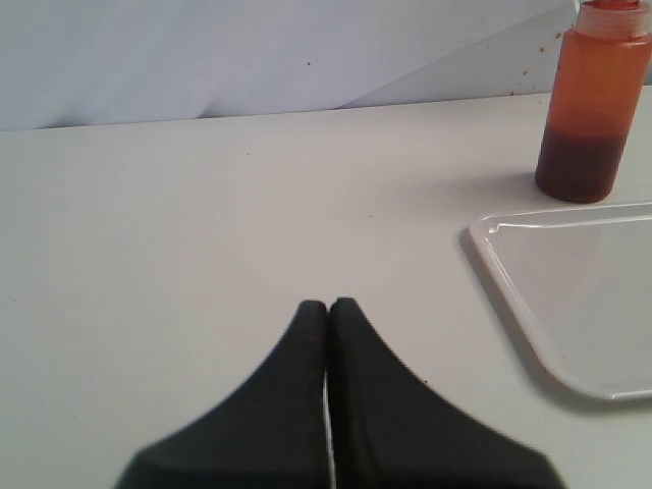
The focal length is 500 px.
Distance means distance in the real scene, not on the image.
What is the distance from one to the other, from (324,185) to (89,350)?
271 millimetres

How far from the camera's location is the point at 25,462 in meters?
0.29

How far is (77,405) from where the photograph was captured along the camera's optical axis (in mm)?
319

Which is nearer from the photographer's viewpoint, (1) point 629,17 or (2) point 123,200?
(1) point 629,17

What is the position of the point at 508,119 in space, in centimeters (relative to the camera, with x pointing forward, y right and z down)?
(64.1, 23.5, -13.0)

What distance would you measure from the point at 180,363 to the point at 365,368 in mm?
287

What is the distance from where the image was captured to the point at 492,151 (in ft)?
1.88

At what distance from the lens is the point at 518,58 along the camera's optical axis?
67.7 centimetres

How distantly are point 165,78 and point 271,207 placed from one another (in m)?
0.28

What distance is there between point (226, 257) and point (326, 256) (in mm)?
87

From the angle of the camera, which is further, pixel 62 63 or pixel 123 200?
pixel 62 63

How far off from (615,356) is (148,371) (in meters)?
0.31

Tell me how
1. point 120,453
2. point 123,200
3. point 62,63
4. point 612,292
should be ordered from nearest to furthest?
point 120,453 < point 612,292 < point 123,200 < point 62,63

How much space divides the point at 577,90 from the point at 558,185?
92 mm

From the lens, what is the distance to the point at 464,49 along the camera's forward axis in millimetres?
663

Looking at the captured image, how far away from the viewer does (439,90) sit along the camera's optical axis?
2.274ft

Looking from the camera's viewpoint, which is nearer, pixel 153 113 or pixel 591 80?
pixel 591 80

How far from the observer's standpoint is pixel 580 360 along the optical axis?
0.33 meters

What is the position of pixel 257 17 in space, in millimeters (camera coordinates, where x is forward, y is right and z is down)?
(618, -82, -250)

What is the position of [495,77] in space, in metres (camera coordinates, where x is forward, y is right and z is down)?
(0.690, 0.235, -0.197)

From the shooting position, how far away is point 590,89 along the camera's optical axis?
0.42 m

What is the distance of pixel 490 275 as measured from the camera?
1.306 feet

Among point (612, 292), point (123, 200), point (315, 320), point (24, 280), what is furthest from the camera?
point (123, 200)
